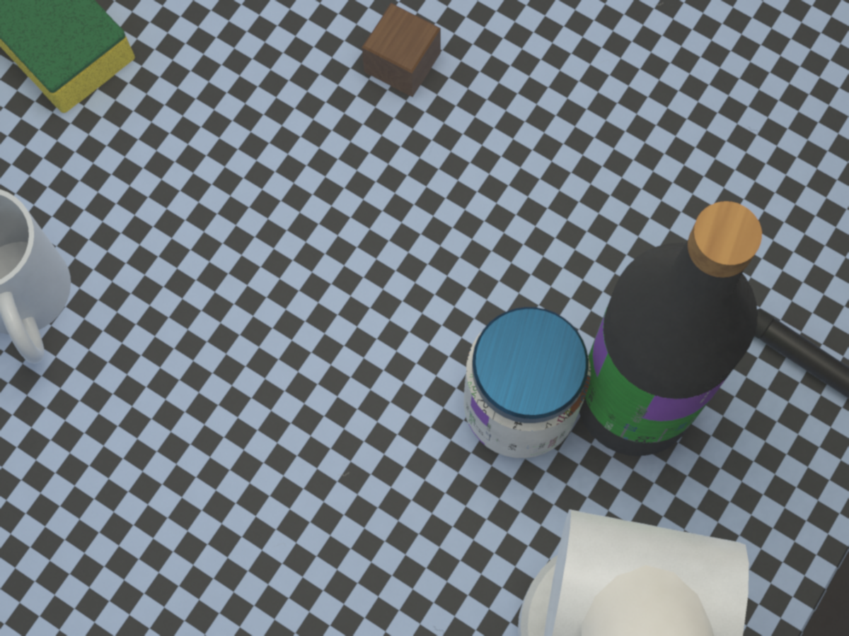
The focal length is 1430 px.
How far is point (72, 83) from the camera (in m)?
0.959
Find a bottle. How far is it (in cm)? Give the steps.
Position in the image: (673, 333)
Opposite edges: (616, 283), (732, 369)
Size in pixels = sqrt((732 - 616)^2 + (369 - 283)^2) = 144 px
Real size: about 7.4 cm
Depth = focal length * real size / size in pixels = 1430 * 7.4 / 144 = 73.5 cm
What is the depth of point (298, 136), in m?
0.977
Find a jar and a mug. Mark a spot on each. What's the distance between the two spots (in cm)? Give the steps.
Jar: pixel (526, 381), depth: about 81.8 cm
Mug: pixel (30, 280), depth: about 87.3 cm
Difference across the image: about 30.4 cm
Depth difference = 87.3 - 81.8 = 5.5 cm
Total distance = sqrt(difference across the image^2 + depth difference^2) = sqrt(30.4^2 + 5.5^2) = 30.9 cm
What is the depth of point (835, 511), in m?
0.899
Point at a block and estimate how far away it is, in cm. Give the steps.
Position in the image: (401, 49)
Opposite edges: (384, 82), (418, 17)
Size in pixels = sqrt((418 - 384)^2 + (82 - 17)^2) = 73 px
Real size: about 5.0 cm
Depth = focal length * real size / size in pixels = 1430 * 5.0 / 73 = 97.9 cm
